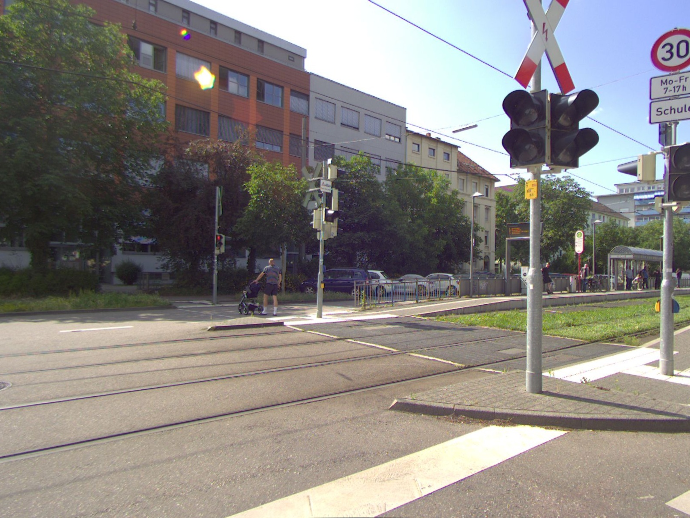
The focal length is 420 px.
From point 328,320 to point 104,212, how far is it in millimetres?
14820

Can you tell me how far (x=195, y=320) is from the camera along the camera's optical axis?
11.0 meters

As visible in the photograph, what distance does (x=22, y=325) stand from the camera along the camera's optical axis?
34.6 ft

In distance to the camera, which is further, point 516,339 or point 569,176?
point 569,176

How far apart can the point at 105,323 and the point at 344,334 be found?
598 cm

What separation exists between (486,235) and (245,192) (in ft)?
160

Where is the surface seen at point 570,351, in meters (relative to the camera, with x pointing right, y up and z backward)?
(3.97, -1.55, -7.27)

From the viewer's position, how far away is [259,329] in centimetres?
972

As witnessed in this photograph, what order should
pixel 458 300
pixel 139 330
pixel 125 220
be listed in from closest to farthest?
pixel 139 330
pixel 458 300
pixel 125 220

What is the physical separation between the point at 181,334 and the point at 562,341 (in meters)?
7.85

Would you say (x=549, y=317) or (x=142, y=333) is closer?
(x=142, y=333)

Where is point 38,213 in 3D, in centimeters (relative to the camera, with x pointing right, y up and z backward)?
(-1312, 185, -1885)

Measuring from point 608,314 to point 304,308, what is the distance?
10187 mm

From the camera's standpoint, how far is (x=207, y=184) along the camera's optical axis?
908 inches

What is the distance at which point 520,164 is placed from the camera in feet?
14.9

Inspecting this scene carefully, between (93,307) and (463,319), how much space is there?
12486 mm

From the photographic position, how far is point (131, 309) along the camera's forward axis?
14612 millimetres

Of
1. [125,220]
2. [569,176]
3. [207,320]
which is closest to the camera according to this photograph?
[207,320]

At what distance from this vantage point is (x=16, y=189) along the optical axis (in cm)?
1806

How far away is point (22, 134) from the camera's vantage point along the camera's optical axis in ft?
60.8

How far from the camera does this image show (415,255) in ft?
110

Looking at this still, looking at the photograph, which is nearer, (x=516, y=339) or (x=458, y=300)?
(x=516, y=339)

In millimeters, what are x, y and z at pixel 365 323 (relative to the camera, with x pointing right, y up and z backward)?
(548, -1598, -10935)
